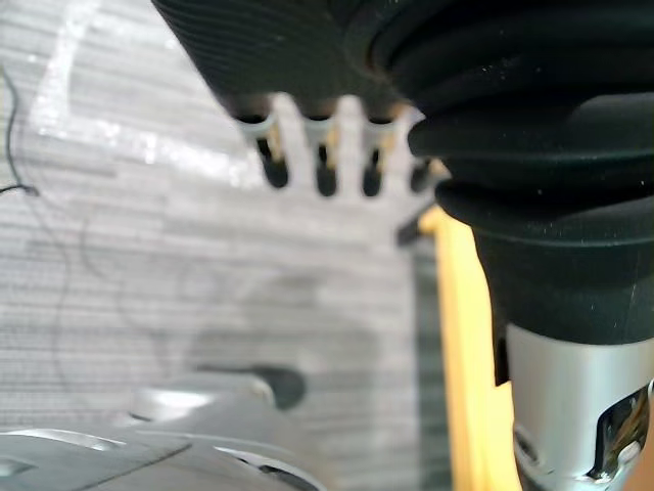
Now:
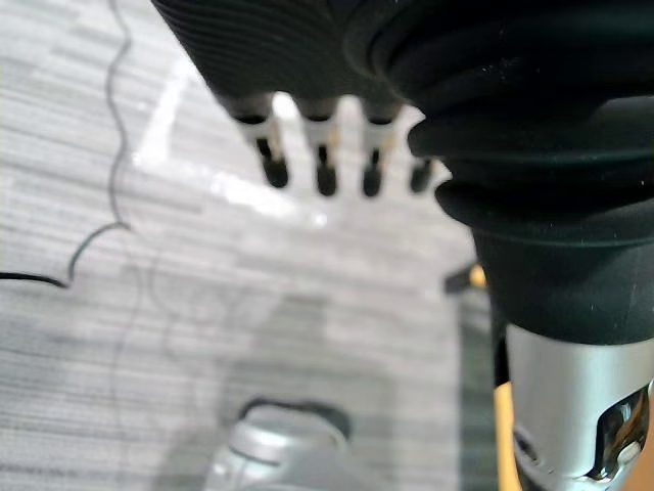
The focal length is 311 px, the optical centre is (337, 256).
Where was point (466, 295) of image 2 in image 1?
[418, 245]
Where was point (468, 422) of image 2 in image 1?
[425, 368]
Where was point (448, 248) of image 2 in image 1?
[398, 198]
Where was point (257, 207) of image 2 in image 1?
[183, 166]
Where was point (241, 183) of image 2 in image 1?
[160, 141]
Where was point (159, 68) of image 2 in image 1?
[52, 14]
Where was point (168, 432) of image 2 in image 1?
[101, 414]
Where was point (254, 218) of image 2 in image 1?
[181, 179]
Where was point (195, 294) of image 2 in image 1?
[118, 267]
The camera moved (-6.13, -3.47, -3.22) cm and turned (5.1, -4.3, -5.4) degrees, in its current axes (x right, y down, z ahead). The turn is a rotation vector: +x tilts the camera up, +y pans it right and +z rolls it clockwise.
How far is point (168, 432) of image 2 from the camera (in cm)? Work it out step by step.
Same point in image 1: (101, 414)
Lens distortion: small
Without the rotation = (101, 414) rotated by (-5.1, 4.3, 5.4) degrees = (112, 418)
Shift in x = 112 − 168 = -56 px
Pixels from centre = 112 − 337 = -225 px
Depth = (focal length × move right − pixels from centre × move ahead) ÷ shift = (311 × (-6.13) − (-225) × (-3.22)) ÷ (-56) = (-1906.43 − 724.5) ÷ (-56) = -2630.93 ÷ (-56) = 47.0 cm
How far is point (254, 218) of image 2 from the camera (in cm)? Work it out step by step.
Same point in image 1: (181, 179)
Lens distortion: small
Without the rotation = (181, 179) rotated by (-5.1, 4.3, 5.4) degrees = (218, 197)
Shift in x = 218 − 254 = -36 px
Pixels from centre = 218 − 337 = -119 px
Depth = (focal length × move right − pixels from centre × move ahead) ÷ shift = (311 × (-6.13) − (-119) × (-3.22)) ÷ (-36) = (-1906.43 − 383.18) ÷ (-36) = -2289.61 ÷ (-36) = 63.6 cm
